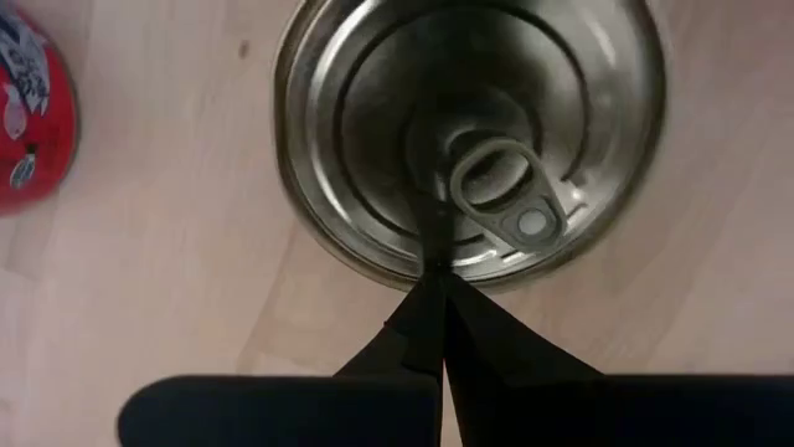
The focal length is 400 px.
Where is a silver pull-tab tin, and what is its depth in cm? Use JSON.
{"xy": [472, 124], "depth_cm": 13.4}
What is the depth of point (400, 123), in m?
0.135
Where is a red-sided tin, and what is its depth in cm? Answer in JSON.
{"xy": [30, 112], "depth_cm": 13.1}
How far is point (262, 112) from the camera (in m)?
0.143
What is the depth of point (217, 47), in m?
0.140
